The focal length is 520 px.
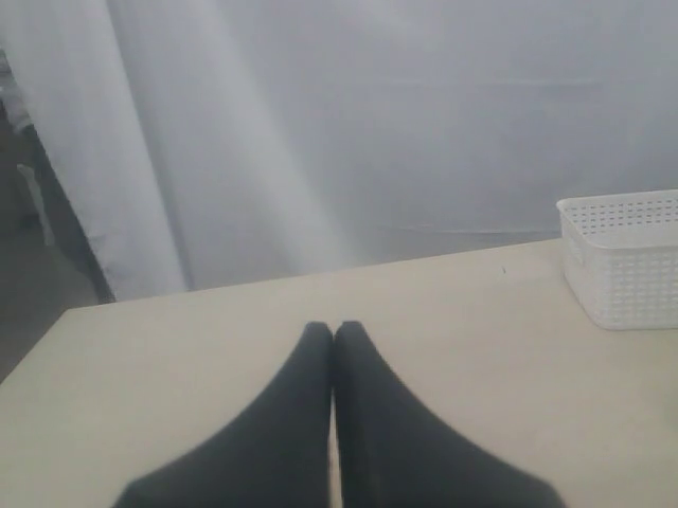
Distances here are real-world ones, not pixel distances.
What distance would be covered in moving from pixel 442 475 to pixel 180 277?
2.963 ft

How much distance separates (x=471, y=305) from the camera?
585 mm

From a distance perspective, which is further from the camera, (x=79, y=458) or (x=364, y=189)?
(x=364, y=189)

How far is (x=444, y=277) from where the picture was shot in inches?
25.93

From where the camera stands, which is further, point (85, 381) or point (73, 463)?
point (85, 381)

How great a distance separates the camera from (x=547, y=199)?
91.4 centimetres

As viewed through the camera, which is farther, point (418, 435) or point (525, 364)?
point (525, 364)

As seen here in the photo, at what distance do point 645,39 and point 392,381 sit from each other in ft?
3.086

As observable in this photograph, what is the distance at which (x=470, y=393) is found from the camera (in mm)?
447

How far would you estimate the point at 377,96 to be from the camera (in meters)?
0.838

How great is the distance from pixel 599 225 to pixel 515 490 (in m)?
0.619

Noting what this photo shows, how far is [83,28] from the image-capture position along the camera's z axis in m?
0.758

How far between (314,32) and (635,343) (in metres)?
0.604

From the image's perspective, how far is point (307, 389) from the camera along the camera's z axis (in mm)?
84

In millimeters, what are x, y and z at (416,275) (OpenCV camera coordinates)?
(103, 58, 675)

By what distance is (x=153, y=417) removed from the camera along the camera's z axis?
47.0 centimetres

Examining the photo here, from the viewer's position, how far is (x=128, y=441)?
443mm

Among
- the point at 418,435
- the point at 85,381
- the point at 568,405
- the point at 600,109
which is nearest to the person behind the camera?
the point at 418,435

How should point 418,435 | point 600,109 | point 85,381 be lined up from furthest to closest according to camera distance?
point 600,109
point 85,381
point 418,435

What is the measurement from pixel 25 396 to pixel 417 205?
0.616 metres

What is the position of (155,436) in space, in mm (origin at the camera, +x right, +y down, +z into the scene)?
(-154, 174, 445)

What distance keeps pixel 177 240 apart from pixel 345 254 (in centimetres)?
29.2

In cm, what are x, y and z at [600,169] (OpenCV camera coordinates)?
(45.0, -10.5, 90.1)
